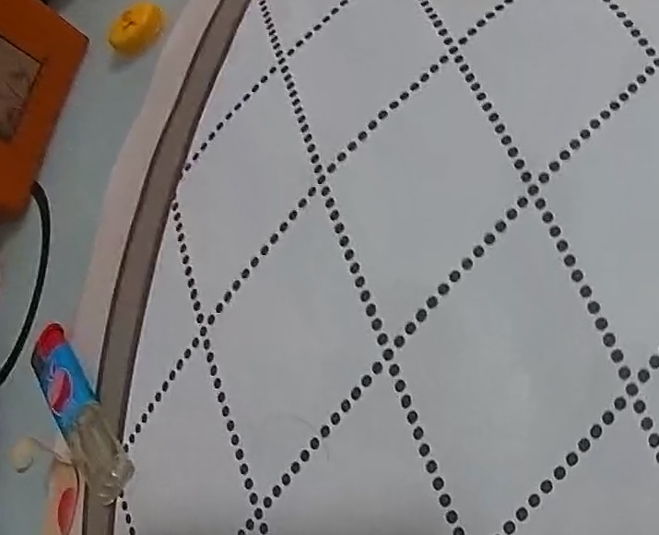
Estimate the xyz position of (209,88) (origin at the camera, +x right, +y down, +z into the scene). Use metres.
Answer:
(-0.056, -0.080, 0.241)

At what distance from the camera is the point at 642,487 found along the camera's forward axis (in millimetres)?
122

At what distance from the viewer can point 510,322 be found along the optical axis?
0.153 metres

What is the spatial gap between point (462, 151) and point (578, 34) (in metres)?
0.063

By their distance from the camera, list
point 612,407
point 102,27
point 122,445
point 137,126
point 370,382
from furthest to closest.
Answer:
point 102,27 > point 137,126 > point 122,445 > point 370,382 > point 612,407

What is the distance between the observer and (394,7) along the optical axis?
21.2cm

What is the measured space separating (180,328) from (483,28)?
6.05 inches

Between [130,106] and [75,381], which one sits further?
[130,106]

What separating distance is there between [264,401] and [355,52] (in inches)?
5.26

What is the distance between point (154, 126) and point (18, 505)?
0.185 m

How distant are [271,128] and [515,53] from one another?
0.093 meters

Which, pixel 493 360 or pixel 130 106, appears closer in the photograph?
pixel 493 360

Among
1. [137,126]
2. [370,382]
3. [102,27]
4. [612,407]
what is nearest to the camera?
[612,407]

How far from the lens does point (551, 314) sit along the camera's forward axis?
0.149 metres

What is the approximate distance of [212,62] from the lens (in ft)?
0.806

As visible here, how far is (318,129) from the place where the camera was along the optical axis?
205mm

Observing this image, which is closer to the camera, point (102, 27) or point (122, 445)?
point (122, 445)

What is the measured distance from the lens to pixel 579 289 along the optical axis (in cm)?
14.8

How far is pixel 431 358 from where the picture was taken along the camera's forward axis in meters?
0.159

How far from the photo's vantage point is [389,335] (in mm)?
167

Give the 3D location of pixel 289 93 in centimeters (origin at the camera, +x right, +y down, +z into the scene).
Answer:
(-1.8, -6.9, 21.8)

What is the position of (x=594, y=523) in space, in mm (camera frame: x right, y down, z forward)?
(68, 66, 125)

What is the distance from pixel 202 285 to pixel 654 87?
6.67 inches
